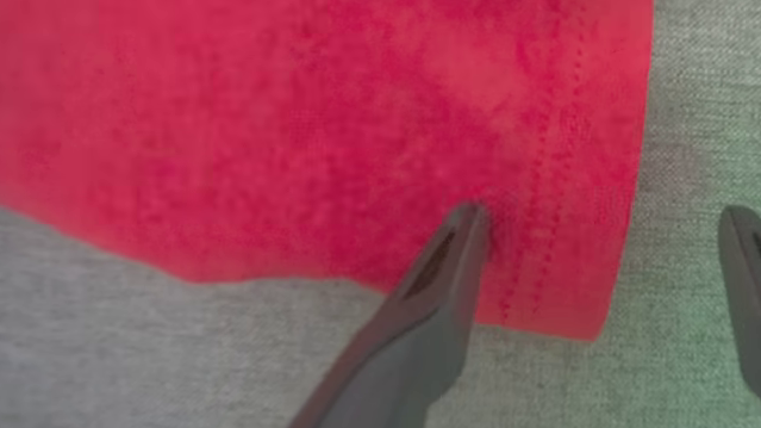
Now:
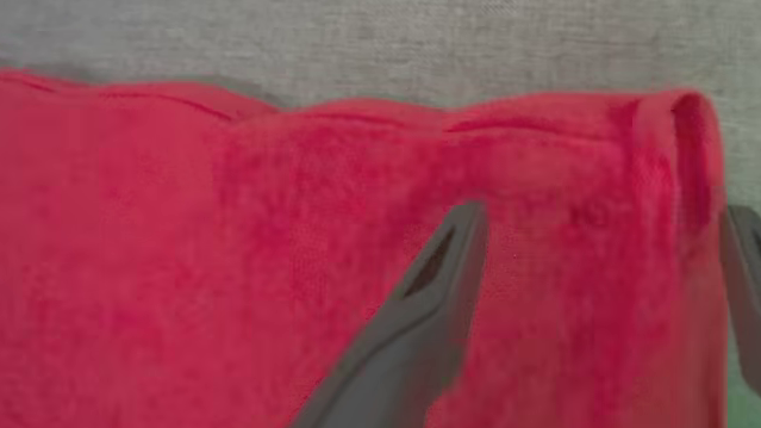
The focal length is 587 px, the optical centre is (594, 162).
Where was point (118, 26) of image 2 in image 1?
out of view
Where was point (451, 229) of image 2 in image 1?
on the gripper
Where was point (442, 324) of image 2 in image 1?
on the gripper
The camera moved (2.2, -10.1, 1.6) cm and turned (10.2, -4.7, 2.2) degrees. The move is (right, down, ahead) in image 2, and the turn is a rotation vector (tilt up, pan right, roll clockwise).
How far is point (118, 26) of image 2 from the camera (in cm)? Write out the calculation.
Same point in image 1: out of view, so can't triangulate
Depth ≈ 14.1 cm
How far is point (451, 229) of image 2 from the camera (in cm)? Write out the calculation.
Same point in image 1: it moves with the camera, so can't triangulate
Depth ≈ 9.7 cm
